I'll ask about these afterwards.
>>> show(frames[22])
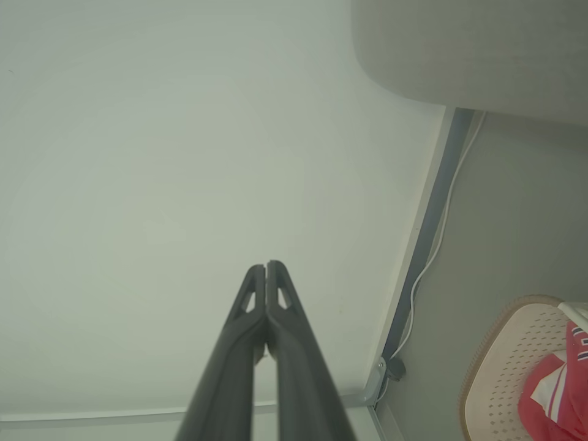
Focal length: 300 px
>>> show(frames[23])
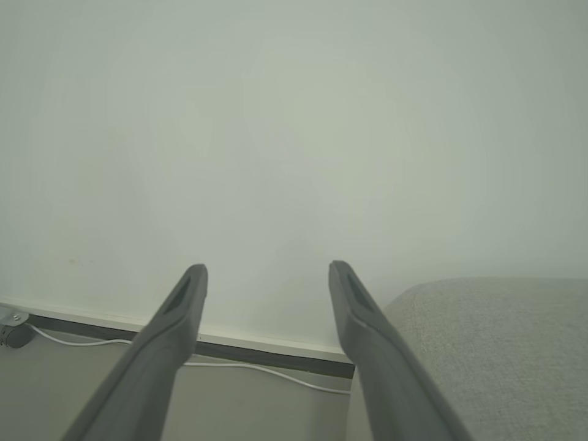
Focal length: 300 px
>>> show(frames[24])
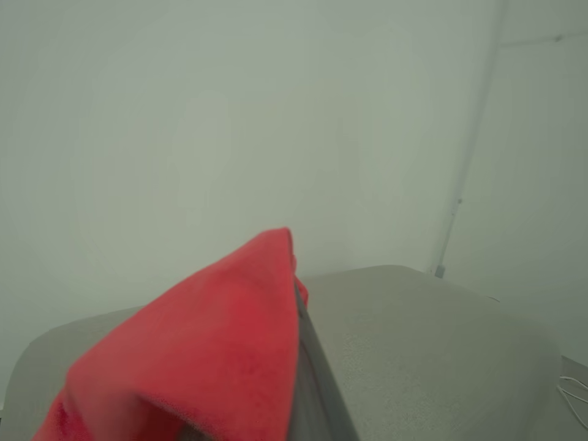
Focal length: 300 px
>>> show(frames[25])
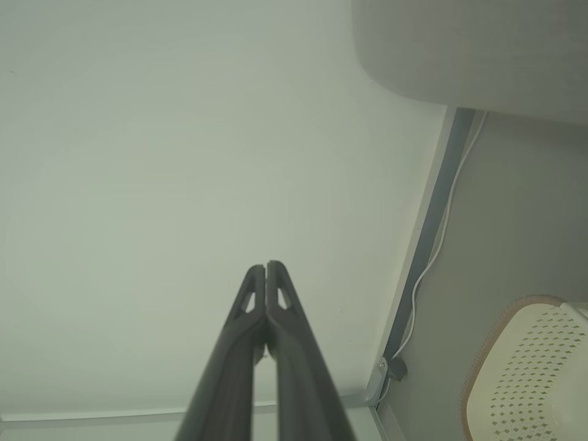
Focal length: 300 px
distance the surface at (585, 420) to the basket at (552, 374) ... 71 millimetres.
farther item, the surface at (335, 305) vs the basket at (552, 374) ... The surface at (335, 305).
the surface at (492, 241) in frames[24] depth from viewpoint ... 1049 millimetres.
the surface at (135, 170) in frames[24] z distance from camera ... 646 millimetres.
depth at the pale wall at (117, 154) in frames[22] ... 574 millimetres.
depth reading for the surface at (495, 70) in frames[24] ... 989 millimetres.
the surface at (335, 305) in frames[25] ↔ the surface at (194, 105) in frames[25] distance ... 621 millimetres.
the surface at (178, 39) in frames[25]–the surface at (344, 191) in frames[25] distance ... 443 millimetres.
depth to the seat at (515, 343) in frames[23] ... 222 millimetres.
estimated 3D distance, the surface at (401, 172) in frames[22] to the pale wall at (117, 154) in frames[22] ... 612 millimetres.
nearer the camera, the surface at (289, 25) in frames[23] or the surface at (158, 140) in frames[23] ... The surface at (289, 25) in frames[23].
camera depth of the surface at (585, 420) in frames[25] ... 432 millimetres.
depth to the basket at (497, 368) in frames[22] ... 461 millimetres.
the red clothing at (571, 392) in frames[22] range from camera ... 387 millimetres.
